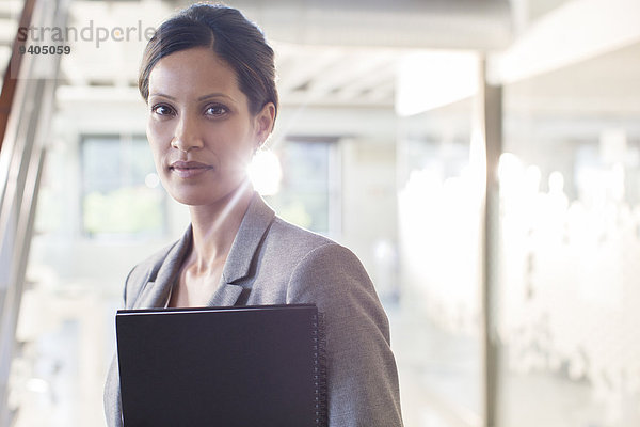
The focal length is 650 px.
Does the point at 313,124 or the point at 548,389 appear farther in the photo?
the point at 313,124

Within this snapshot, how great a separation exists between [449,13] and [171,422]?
2581 millimetres

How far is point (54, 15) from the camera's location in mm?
1412

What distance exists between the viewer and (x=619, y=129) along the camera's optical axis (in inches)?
93.7

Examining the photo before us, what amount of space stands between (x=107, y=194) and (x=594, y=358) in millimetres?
6362

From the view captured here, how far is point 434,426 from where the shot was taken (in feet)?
12.4

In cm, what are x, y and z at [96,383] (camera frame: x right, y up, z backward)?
(-157, -120, -457)

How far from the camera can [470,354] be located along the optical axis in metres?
3.74

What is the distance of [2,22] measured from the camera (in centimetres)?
269

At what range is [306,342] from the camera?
0.69 metres

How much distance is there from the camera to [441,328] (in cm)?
421

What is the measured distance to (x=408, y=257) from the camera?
4.81 metres

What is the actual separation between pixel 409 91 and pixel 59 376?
3325mm

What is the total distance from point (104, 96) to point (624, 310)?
5.81 meters

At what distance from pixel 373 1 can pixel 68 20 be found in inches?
63.9

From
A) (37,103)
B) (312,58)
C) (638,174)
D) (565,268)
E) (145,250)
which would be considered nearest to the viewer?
(37,103)

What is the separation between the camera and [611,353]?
2434mm

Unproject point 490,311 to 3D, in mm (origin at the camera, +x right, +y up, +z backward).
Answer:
(913, -524, -3482)

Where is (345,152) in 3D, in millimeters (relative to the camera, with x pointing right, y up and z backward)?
(318, 777, -8219)

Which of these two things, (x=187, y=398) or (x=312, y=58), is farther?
(x=312, y=58)

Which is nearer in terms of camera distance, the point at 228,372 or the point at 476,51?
the point at 228,372

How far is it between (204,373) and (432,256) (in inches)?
147

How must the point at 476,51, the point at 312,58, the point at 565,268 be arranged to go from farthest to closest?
the point at 312,58
the point at 476,51
the point at 565,268
